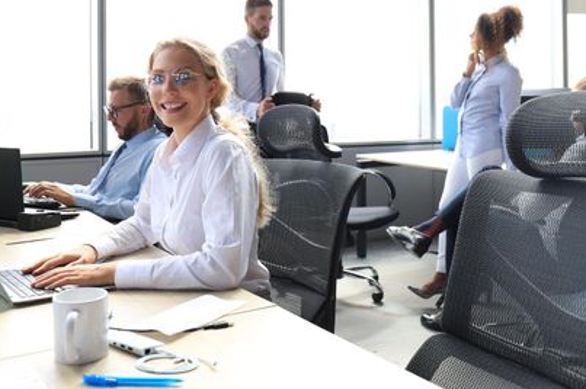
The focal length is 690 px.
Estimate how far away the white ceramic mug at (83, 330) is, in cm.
107.1
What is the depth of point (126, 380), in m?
0.994
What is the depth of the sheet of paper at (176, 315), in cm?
128.8
